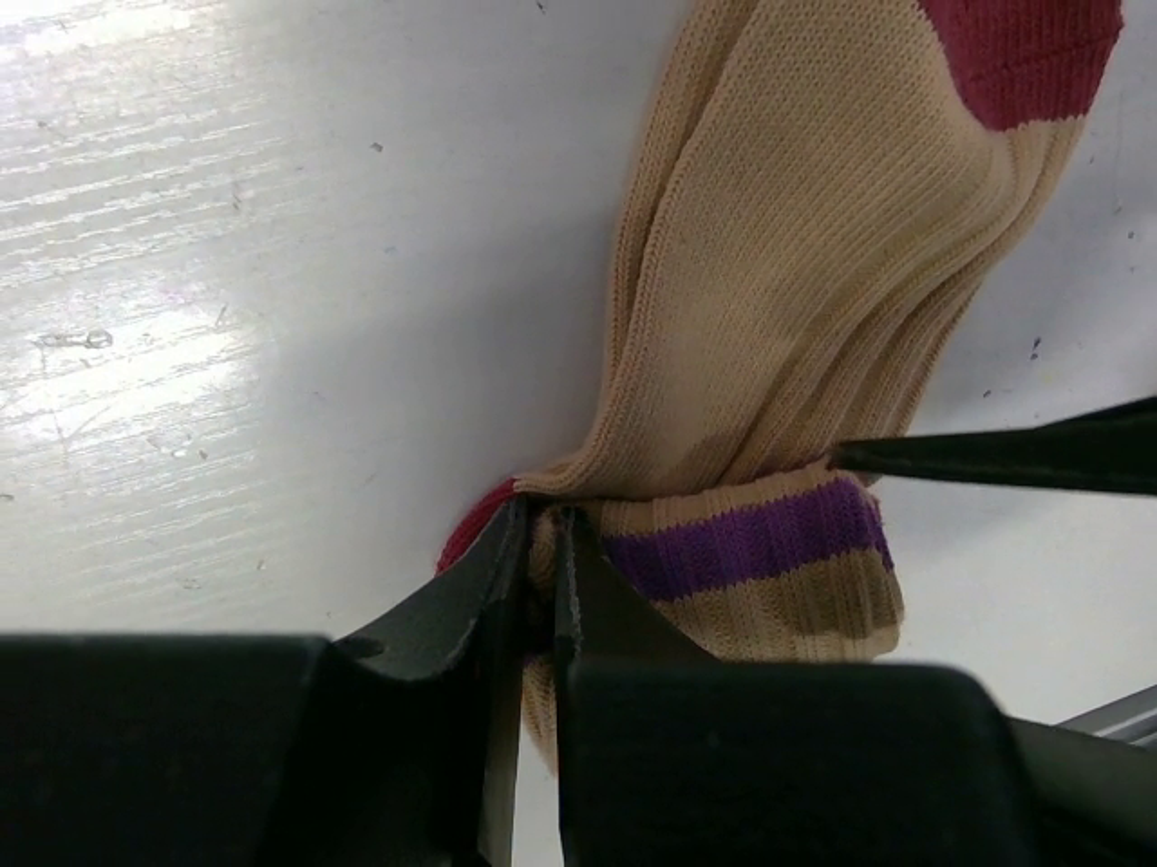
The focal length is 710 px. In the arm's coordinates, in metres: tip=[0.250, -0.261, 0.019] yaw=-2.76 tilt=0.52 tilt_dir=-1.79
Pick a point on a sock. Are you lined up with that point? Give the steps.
Sock: pixel (845, 158)
Where the gripper would land: (534, 493)
Gap right in the image ≈ 0.055 m
Gap up in the image ≈ 0.071 m
Image right, in the arm's axes = (cos(yaw), sin(yaw)) = (cos(-2.76), sin(-2.76)) = (-0.928, -0.372)
Image up, in the arm's axes = (-sin(yaw), cos(yaw)) = (0.372, -0.928)
Move = gap right × image right + gap up × image up = 0.055 × (-0.928, -0.372) + 0.071 × (0.372, -0.928) = (-0.025, -0.086) m
Goal = tip + move = (0.250, -0.261) + (-0.025, -0.086) = (0.225, -0.347) m
Distance to move = √((-0.025)² + (-0.086)²) = 0.090 m
Lined up (within 0.02 m)? 0.090 ≥ 0.02, so no
